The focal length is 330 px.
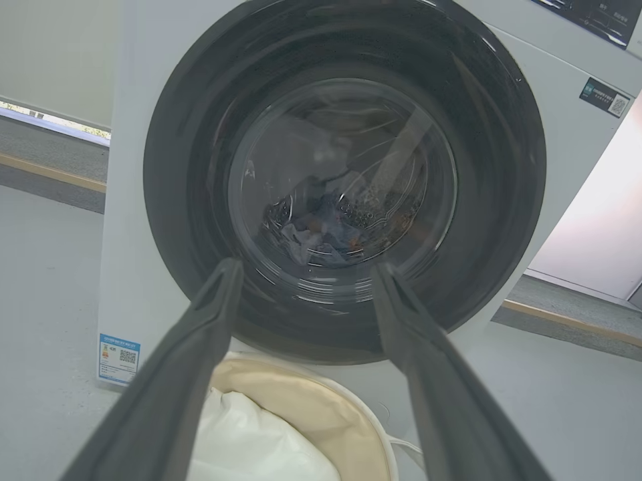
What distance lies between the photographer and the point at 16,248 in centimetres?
83.3

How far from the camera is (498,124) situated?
362 mm

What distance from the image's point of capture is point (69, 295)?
0.764 m

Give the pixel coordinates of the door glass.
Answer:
[344, 181]

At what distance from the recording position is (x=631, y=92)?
372 millimetres

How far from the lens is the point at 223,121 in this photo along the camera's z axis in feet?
1.233

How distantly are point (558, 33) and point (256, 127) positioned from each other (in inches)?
14.12

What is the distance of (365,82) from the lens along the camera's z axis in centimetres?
38.0

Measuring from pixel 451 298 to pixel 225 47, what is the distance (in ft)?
1.369

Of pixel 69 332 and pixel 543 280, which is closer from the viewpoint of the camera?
pixel 69 332

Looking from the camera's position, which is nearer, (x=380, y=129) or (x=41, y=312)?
(x=380, y=129)

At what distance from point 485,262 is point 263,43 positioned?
375 mm

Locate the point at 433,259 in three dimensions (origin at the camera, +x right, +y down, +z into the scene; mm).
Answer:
(161, 27, 479)

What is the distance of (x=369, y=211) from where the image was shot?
19.87 inches

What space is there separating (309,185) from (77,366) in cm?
58.3

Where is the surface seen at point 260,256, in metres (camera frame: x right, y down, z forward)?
(-0.091, 0.023, 0.494)

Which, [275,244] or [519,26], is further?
[275,244]

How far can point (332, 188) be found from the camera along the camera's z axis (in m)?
0.484
